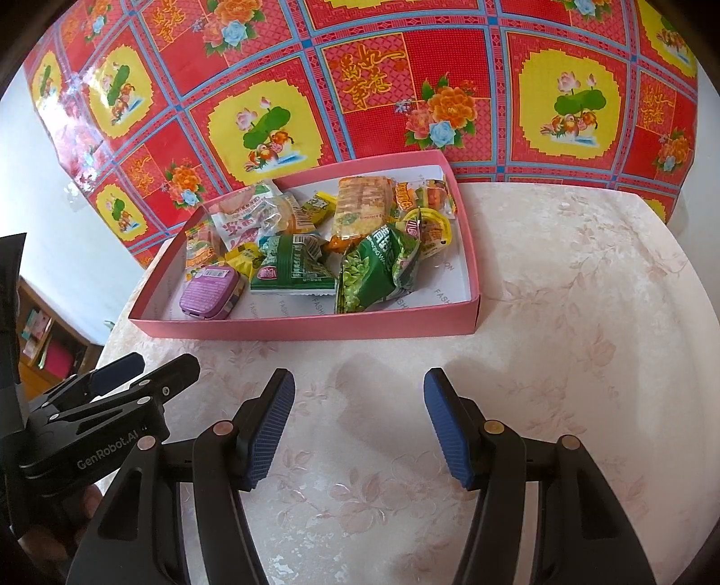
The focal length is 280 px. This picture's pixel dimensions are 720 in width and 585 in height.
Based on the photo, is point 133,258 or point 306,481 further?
point 133,258

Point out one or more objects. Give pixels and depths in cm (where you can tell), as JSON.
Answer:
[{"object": "purple tin", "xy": [209, 293], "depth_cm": 18.9}, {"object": "shelf", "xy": [41, 329]}, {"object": "shallow pink box", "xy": [315, 326], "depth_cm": 14.4}]

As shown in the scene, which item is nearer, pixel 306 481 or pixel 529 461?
pixel 529 461

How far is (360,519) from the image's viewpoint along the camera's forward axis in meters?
0.097

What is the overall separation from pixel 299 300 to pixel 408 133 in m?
0.168

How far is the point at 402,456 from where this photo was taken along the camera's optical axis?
112 millimetres

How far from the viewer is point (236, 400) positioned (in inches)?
5.90

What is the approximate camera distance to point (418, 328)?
13.9 cm

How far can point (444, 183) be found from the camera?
190 mm

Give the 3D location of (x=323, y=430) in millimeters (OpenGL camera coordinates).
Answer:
(-19, -65, -129)

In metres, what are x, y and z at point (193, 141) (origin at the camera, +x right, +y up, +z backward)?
(-0.175, 0.168, -0.215)

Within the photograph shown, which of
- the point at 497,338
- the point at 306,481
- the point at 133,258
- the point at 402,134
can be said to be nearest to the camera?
the point at 306,481

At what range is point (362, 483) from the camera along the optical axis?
4.25 inches

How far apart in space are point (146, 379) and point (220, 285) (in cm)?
9.7

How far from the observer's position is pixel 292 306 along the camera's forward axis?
0.599 ft

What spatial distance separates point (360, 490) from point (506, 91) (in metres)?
0.288

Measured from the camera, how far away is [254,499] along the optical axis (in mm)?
110

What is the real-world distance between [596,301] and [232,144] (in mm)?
331
